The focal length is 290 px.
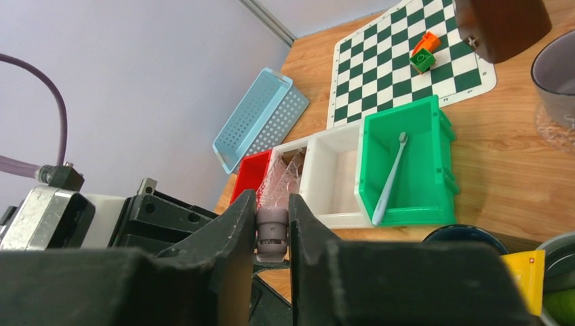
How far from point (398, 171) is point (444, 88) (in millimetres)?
169

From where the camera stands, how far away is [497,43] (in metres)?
0.43

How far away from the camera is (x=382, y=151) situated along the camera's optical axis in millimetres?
503

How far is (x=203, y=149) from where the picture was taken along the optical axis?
0.92 metres

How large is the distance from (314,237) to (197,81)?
882 millimetres

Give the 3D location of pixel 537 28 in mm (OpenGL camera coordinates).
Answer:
(364, 192, -416)

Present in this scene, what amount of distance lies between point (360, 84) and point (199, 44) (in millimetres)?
505

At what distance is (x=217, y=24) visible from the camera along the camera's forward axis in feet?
2.94

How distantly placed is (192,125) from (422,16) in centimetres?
66.9

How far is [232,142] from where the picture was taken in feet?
3.10

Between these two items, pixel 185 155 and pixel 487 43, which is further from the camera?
pixel 185 155

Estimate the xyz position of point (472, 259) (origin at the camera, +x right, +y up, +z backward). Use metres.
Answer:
(0.022, -0.011, -0.034)

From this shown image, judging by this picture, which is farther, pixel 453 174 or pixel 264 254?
pixel 453 174

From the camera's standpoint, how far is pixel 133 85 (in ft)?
2.57

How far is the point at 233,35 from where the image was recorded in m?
0.93

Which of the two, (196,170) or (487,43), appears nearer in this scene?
(487,43)

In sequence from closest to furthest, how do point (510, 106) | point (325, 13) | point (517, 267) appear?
point (517, 267), point (510, 106), point (325, 13)

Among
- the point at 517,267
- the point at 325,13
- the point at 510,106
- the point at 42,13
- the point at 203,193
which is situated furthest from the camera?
the point at 203,193

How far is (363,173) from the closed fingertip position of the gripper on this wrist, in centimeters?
33.3

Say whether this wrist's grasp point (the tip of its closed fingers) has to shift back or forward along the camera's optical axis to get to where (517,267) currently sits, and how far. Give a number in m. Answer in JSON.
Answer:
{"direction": "forward", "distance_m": 0.079}

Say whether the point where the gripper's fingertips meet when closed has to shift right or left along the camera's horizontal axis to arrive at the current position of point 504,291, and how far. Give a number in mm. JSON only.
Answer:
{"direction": "right", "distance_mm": 30}

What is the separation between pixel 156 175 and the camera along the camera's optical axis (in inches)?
33.33

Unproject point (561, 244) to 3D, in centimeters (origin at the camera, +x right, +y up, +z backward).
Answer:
(23.5, -7.1, -24.6)

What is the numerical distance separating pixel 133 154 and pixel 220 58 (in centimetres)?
39.0

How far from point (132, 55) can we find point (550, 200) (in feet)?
2.96

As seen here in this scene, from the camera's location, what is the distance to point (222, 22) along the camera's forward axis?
2.953ft

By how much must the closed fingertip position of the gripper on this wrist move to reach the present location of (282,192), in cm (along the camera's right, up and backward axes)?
(0.2, -4.6, -44.7)
